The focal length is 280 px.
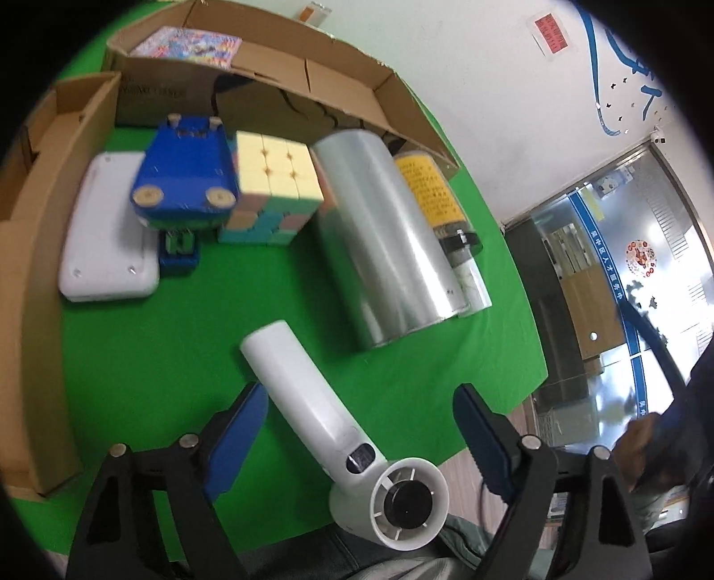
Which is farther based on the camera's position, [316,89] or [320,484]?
[316,89]

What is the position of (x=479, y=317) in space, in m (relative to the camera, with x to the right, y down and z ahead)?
(0.165, 0.014, 0.346)

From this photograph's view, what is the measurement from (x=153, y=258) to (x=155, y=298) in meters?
0.026

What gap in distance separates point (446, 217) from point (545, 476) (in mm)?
229

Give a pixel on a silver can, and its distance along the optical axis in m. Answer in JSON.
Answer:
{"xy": [383, 258], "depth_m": 0.178}

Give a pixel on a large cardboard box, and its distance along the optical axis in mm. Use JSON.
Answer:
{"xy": [348, 93], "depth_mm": 386}

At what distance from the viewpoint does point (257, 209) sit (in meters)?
0.151

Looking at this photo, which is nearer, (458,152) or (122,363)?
(122,363)

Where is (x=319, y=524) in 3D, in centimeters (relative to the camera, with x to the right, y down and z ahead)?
(-2.5, 14.4, 14.1)

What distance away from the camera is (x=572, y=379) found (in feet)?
5.431

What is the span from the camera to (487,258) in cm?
44.0

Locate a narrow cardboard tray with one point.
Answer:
(31, 249)

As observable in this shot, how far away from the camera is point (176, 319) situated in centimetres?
14.1

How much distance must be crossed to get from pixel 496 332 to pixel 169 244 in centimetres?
39.3

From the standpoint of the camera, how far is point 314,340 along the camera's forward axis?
0.640ft

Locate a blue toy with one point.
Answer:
[183, 174]

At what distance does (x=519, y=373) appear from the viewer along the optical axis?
1.217 feet

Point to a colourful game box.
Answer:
(192,43)

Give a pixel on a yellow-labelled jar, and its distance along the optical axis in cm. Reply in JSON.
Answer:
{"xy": [430, 196], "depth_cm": 24.1}

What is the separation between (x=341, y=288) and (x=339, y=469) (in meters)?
0.122

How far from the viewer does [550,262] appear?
1827 mm

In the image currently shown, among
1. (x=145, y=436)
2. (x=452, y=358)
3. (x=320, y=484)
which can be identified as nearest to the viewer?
(x=145, y=436)

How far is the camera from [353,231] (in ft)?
0.601
